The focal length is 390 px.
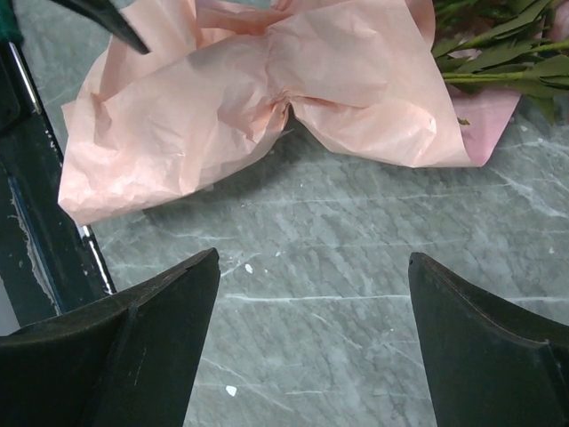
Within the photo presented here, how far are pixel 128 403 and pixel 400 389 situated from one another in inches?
9.74

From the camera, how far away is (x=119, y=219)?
1.217 ft

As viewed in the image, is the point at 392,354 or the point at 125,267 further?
the point at 125,267

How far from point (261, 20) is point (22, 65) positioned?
0.275m

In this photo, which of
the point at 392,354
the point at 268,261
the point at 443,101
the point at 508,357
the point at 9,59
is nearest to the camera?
the point at 508,357

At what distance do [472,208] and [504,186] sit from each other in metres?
0.026

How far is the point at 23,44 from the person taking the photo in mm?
407

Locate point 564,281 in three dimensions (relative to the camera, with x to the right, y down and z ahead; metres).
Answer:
(0.189, 0.046, 0.240)

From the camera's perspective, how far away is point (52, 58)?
0.394m

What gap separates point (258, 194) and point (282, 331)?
113mm

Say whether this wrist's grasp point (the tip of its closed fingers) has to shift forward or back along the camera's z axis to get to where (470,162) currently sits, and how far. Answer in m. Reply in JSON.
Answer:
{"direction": "forward", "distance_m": 0.061}

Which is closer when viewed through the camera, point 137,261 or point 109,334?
point 109,334

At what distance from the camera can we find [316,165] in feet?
0.987

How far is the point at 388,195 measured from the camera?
281mm

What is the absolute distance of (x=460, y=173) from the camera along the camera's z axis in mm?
262

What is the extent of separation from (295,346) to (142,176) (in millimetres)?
174

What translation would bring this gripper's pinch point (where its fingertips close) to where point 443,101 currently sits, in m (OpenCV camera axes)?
(0.079, -0.081, 0.061)

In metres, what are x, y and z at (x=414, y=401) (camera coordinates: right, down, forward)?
(0.097, 0.141, 0.279)

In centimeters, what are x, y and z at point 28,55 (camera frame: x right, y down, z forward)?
(-25.1, -15.6, 40.5)

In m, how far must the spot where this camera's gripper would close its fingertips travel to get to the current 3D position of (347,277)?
0.154

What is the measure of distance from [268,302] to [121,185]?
142 millimetres

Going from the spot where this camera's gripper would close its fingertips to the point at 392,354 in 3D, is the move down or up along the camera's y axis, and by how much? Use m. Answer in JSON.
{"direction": "down", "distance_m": 0.088}

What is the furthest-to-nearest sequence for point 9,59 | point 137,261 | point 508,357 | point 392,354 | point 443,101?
point 9,59 > point 137,261 > point 392,354 > point 443,101 > point 508,357

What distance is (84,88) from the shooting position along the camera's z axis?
305 millimetres

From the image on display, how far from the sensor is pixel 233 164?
0.873 feet

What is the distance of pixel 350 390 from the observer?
0.973ft

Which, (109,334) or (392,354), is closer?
(109,334)
